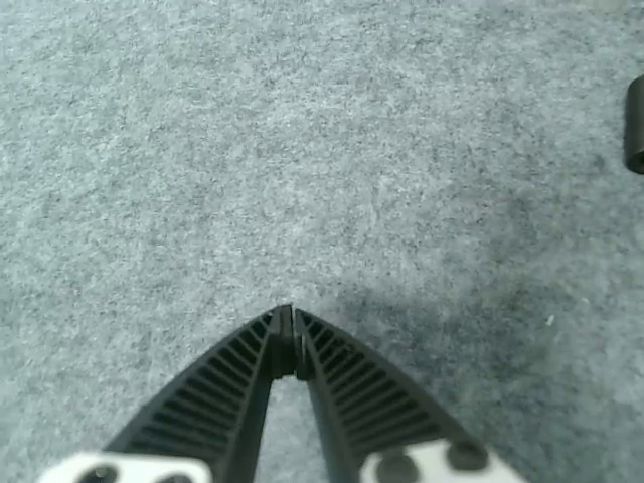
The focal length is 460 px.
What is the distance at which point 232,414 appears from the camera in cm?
8.9

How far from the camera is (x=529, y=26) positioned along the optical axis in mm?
196

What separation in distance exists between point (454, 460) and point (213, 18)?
21.3 cm

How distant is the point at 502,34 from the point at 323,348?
16.2 centimetres

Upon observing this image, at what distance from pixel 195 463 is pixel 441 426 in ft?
0.14

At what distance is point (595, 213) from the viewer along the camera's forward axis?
0.582 ft

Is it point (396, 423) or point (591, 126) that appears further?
point (591, 126)

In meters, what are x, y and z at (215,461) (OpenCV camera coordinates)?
(-0.016, 0.037, 0.077)

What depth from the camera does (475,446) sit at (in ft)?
0.25

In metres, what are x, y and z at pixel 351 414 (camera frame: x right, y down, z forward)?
(0.007, 0.033, 0.087)

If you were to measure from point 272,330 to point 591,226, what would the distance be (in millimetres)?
134

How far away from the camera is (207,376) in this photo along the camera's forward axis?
101 mm

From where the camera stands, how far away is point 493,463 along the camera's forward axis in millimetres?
76

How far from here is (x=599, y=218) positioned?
177 mm

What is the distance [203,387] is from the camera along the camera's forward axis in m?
0.10

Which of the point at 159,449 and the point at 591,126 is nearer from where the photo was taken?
the point at 159,449

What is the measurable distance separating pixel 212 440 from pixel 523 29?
20.1cm

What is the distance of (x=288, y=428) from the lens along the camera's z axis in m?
0.17

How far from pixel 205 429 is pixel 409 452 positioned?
3.7 centimetres

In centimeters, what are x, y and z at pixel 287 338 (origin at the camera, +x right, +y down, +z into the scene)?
(-0.7, 2.6, 12.1)
